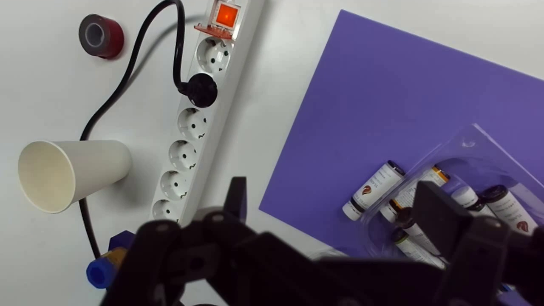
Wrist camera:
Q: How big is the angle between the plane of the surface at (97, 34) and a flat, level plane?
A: roughly 4 deg
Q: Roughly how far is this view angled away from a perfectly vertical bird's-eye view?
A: roughly 19 deg
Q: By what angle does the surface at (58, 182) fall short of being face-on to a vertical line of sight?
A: roughly 5 deg
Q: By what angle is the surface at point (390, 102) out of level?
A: roughly 1 deg
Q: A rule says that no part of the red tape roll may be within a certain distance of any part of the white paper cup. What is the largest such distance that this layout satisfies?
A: roughly 10.4 cm
